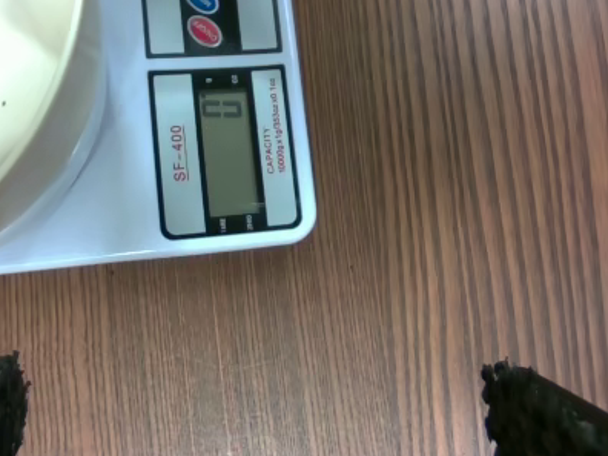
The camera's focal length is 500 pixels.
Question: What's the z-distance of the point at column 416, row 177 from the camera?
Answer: 8.9 inches

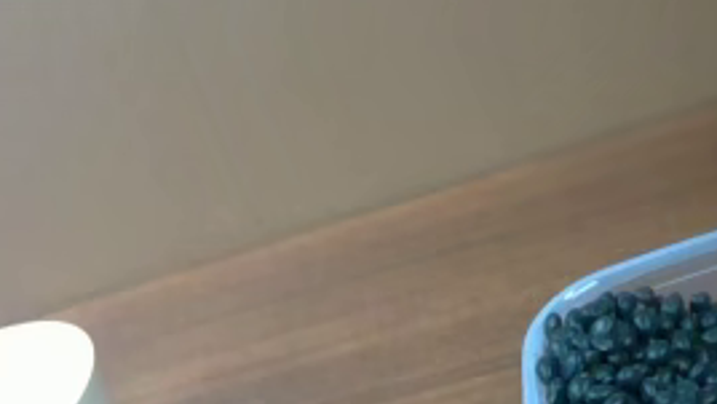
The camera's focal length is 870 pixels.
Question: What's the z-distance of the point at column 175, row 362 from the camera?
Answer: 23.0 inches

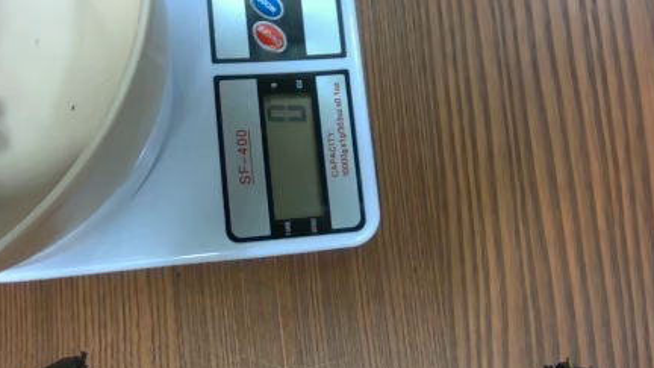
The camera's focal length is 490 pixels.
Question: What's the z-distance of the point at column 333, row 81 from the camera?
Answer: 8.3 inches

